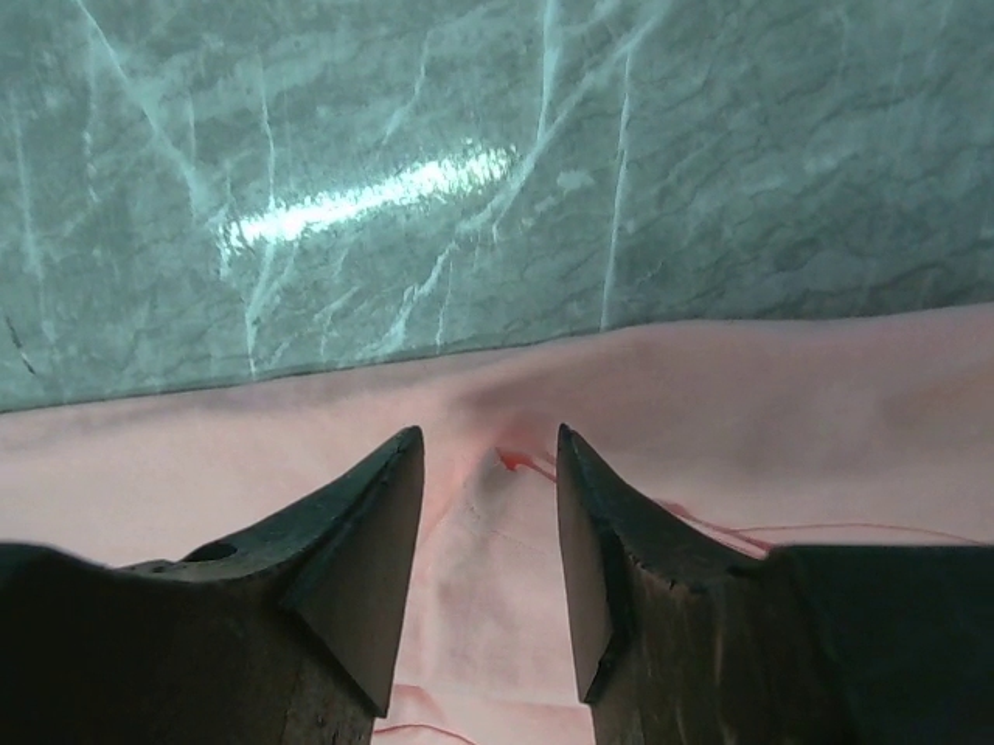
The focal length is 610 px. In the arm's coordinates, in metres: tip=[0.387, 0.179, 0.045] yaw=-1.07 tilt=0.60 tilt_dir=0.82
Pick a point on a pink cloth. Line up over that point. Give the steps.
Pink cloth: pixel (847, 427)
Going straight down, the gripper lands at: (507, 412)
Gap right in the image ≈ 0.086 m
Gap up in the image ≈ 0.003 m
Image right, in the arm's axes = (cos(yaw), sin(yaw)) = (cos(-1.07), sin(-1.07)) = (0.480, -0.877)
Image up, in the arm's axes = (-sin(yaw), cos(yaw)) = (0.877, 0.480)
Move = gap right * image right + gap up * image up = 0.086 * (0.480, -0.877) + 0.003 * (0.877, 0.480) = (0.044, -0.074) m
Goal = tip + move = (0.387, 0.179) + (0.044, -0.074) = (0.431, 0.105) m
Distance to move = sqrt(0.044^2 + (-0.074)^2) = 0.086 m
Lined up to begin with (within 0.02 m)? 0.086 >= 0.02, so no
